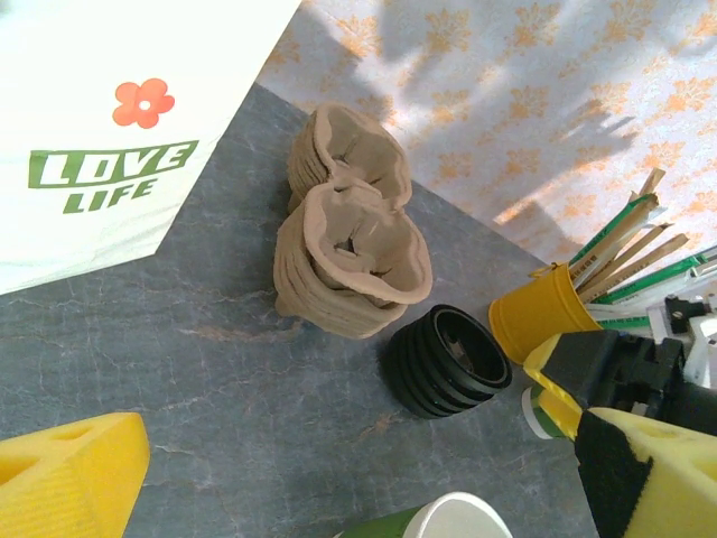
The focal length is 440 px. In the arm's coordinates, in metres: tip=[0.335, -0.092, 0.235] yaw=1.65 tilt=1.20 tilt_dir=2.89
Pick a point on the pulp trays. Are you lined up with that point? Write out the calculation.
Pulp trays: pixel (353, 252)
Where the gripper would land if lowered vertically: (103, 525)
Offset right in the image ≈ 0.124 m
Offset up in the image ≈ 0.209 m
Image right, in the arm's axes = (cos(yaw), sin(yaw)) = (cos(1.65), sin(1.65)) = (-0.079, 0.997)
Image up, in the arm's axes = (-sin(yaw), cos(yaw)) = (-0.997, -0.079)
Move = offset right * image right + offset up * image up = 0.124 * (-0.079, 0.997) + 0.209 * (-0.997, -0.079) = (-0.218, 0.107) m
Target = tip + move = (0.335, -0.092) + (-0.218, 0.107) = (0.117, 0.015) m
Distance to move = sqrt((-0.218)^2 + 0.107^2) = 0.243 m
Lined up (within 0.02 m)? 0.243 >= 0.02, so no
